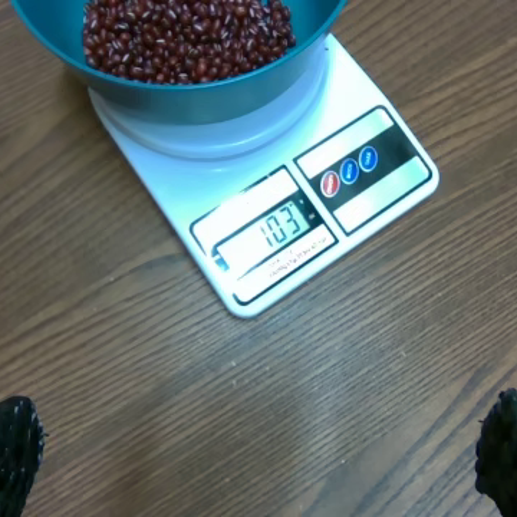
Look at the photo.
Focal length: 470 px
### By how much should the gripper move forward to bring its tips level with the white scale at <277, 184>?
19.2 centimetres.

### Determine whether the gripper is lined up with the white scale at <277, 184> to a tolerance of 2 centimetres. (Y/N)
Y.

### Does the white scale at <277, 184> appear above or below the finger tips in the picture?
Above.

